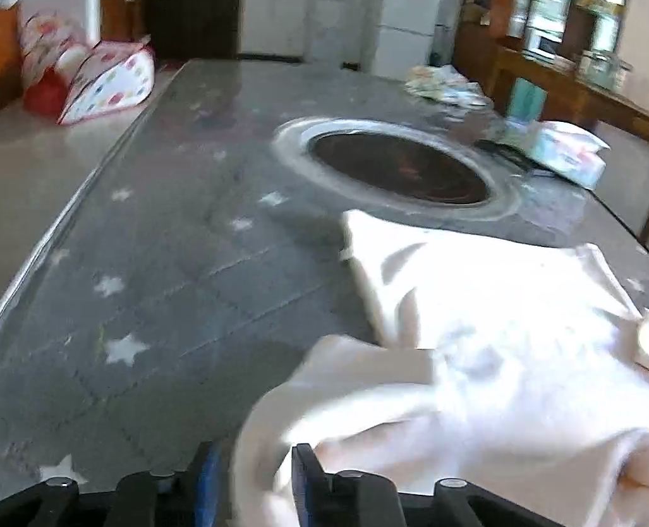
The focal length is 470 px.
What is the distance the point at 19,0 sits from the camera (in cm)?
263.0

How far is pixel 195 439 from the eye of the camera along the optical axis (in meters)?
0.210

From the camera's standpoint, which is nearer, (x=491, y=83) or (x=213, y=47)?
(x=491, y=83)

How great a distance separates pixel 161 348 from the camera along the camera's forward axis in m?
0.256

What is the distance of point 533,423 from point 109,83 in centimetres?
294.8

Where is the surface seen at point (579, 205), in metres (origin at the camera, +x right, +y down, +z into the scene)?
(0.377, -0.098, 0.618)

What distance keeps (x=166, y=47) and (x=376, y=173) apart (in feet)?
13.906

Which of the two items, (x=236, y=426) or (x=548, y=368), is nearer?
(x=236, y=426)

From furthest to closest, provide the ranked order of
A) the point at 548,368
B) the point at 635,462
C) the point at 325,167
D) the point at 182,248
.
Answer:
the point at 325,167 → the point at 182,248 → the point at 548,368 → the point at 635,462

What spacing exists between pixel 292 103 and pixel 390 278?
491 millimetres

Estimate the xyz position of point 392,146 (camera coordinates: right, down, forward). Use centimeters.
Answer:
(9.8, -16.5, 64.3)

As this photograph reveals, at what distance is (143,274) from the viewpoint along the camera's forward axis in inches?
12.27

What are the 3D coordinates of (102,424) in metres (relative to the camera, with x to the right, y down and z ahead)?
(-0.111, 0.079, 0.205)

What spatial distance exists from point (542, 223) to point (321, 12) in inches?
160.52

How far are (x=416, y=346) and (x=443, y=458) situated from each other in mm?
86

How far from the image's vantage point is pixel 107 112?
8.746 ft

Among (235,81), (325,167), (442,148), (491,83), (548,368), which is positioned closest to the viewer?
(548,368)

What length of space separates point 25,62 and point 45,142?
1.329 metres

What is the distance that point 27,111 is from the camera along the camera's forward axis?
2.706m

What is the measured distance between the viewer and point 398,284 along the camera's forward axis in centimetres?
33.8

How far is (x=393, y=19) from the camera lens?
12.026 feet

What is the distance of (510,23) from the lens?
3.585 m
